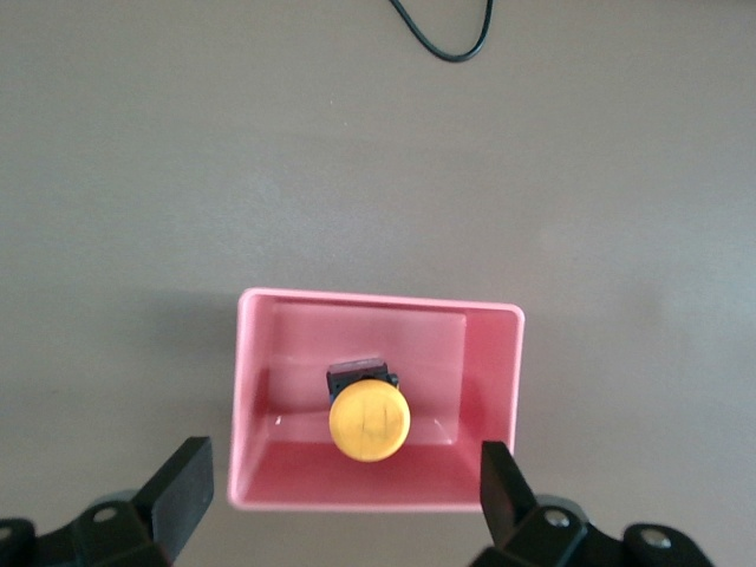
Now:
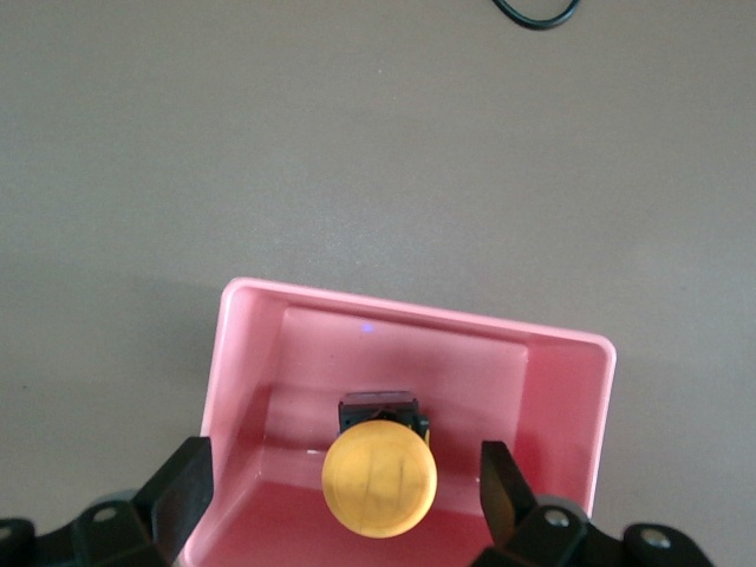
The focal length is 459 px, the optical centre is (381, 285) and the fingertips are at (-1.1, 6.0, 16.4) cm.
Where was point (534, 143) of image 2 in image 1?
[458, 154]
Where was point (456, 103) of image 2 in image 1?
[395, 125]
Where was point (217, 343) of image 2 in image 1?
[239, 339]
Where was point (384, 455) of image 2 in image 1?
[372, 403]
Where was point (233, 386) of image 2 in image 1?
[249, 371]
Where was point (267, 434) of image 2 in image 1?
[270, 404]
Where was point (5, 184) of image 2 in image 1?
[9, 219]
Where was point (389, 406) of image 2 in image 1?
[367, 370]
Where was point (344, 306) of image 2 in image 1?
[326, 300]
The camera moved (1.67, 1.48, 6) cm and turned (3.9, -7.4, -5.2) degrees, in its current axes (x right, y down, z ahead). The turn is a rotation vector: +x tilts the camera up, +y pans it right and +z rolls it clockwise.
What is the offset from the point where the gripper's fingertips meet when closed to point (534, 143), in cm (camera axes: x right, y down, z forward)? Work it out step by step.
Match in image 1: (458, 154)
Lens distortion: small
Corrected for the turn = (458, 154) rotated by (-3.9, 7.4, 5.2) degrees = (529, 194)
Disparity in y = 194 - 143 = 51 px
Pixels from centre = 194 - 285 = -91 px
Depth = (focal length × move down - pixels from centre × move ahead) / disparity = (459 × 1.48 - (-91) × 6) / 51 = (679.32 - (-546)) / 51 = 1225.32 / 51 = 24.0 cm
Right of the camera = (x - centre x) × depth / focal length = (534 - 381) × 24.0 / 459 = 8.0 cm
Down from the camera = (y - centre y) × depth / focal length = (143 - 285) × 24.0 / 459 = -7.4 cm
Offset = (right, down, depth) - fingertips = (8.0, -7.4, 24.0) - (-1.1, 6.0, 16.4) = (9.1, -13.4, 7.6) cm
Between the fingers? no
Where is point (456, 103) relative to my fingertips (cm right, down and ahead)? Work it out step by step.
Match in image 1: (395, 125)
Lens distortion: small
Corrected for the turn = (395, 125) rotated by (-3.9, 7.4, 5.2) degrees = (467, 162)
Disparity in y = 162 - 103 = 59 px
Pixels from centre = 162 - 285 = -123 px
Depth = (focal length × move down - pixels from centre × move ahead) / disparity = (459 × 1.48 - (-123) × 6) / 59 = (679.32 - (-738)) / 59 = 1417.32 / 59 = 24.0 cm
Right of the camera = (x - centre x) × depth / focal length = (456 - 381) × 24.0 / 459 = 3.9 cm
Down from the camera = (y - centre y) × depth / focal length = (103 - 285) × 24.0 / 459 = -9.5 cm
Offset = (right, down, depth) - fingertips = (3.9, -9.5, 24.0) - (-1.1, 6.0, 16.4) = (5.0, -15.5, 7.6) cm
Between the fingers? no
